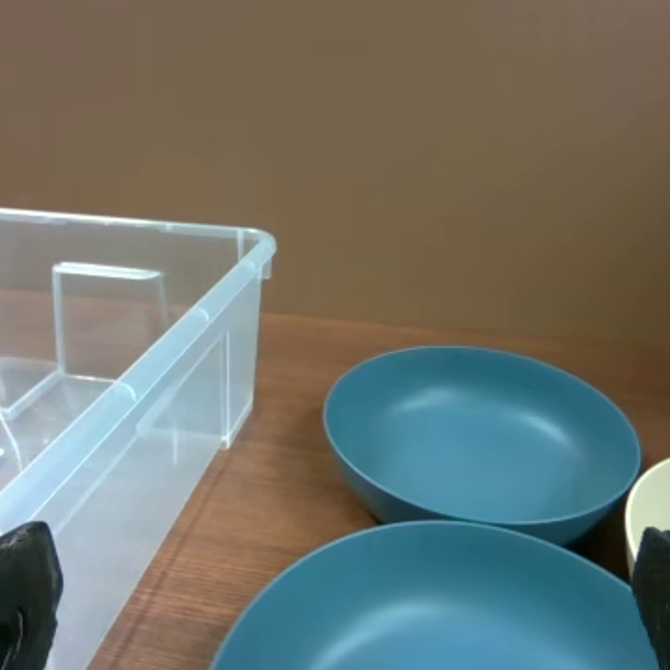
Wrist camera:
Operator: How much do the fingers need to go left or right to get in line with the light blue bowl near column 477, row 438, in m?
Robot: 0.082 metres to the right.
Operator: Going 0.54 metres along the direction the fingers point: short of the light blue bowl near column 477, row 438 still?
Robot: No.
